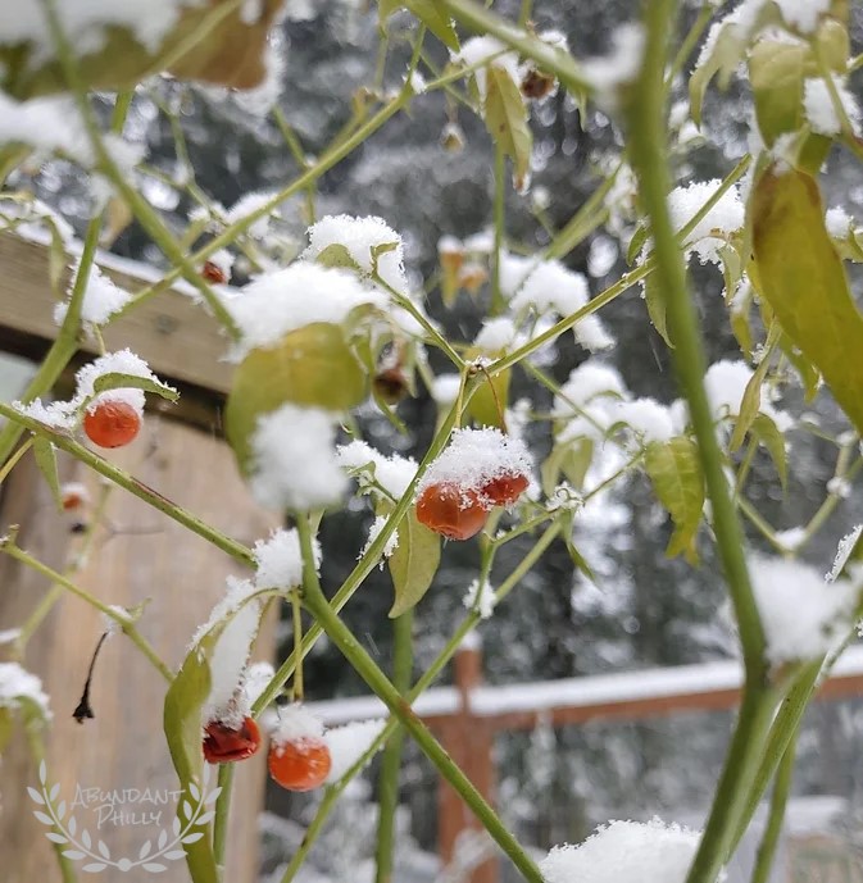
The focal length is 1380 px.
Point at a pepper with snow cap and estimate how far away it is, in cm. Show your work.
Location: (472, 482)
Opposite edges: (426, 526), (517, 438)
Span in pixels = √((517 − 426)² + (526 − 438)²) = 127 px
Actual span ≈ 2.3 cm
Distance from the camera = focal length × actual span ÷ span in pixels = 1380 × 2.3 ÷ 127 = 25.0 cm
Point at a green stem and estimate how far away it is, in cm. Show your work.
Location: (366, 559)
Opposite edges: (258, 713), (473, 382)
Span in pixels = √((473 − 258)² + (713 − 382)²) = 395 px
Actual span ≈ 6.9 cm
Distance from the camera = focal length × actual span ÷ span in pixels = 1380 × 6.9 ÷ 395 = 24.1 cm
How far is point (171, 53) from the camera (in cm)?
18.0
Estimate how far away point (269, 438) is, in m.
0.170
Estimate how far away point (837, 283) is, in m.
0.185
